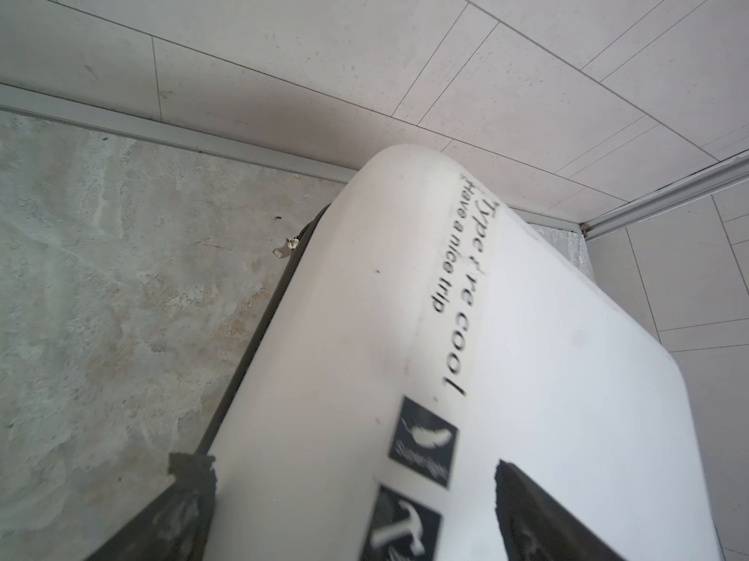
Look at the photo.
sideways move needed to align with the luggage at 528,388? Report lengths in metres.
0.081 metres to the right
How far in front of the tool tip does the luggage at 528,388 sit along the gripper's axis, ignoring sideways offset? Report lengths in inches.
2.0 inches
